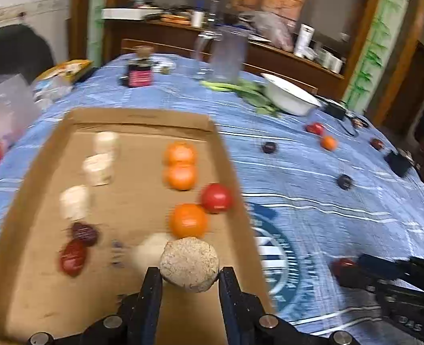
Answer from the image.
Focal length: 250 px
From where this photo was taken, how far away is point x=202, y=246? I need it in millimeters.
116 mm.

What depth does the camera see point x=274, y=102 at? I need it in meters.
0.54 m.

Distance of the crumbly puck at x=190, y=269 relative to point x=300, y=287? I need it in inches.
6 in.

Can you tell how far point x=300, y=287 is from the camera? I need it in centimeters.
21 cm.

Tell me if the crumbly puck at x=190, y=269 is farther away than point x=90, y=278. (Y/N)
N.

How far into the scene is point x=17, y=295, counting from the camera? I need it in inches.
5 in.

